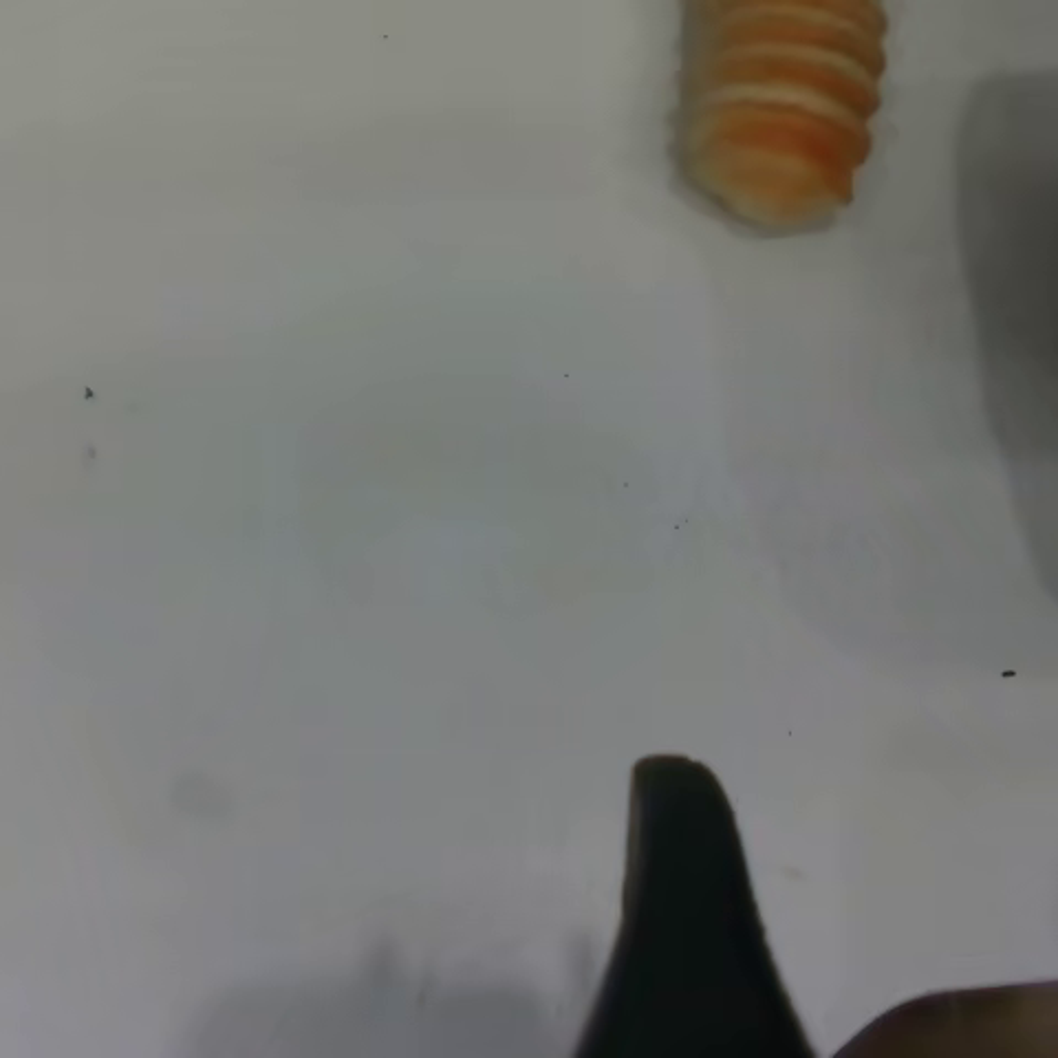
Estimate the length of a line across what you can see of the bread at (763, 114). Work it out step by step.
Physical size ≈ 6.0 cm
Edges: (679, 114), (871, 114)
Apparent size = 871 - 679 = 192 px
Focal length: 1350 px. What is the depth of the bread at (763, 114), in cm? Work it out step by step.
Distance = focal length * physical size / apparent size = 1350 * 6.0 / 192 = 42.2 cm
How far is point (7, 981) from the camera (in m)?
0.382
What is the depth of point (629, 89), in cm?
47.1
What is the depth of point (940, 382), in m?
0.437
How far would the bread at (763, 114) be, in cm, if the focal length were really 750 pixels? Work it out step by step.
Distance = focal length * physical size / apparent size = 750 * 6.0 / 192 = 23.4 cm
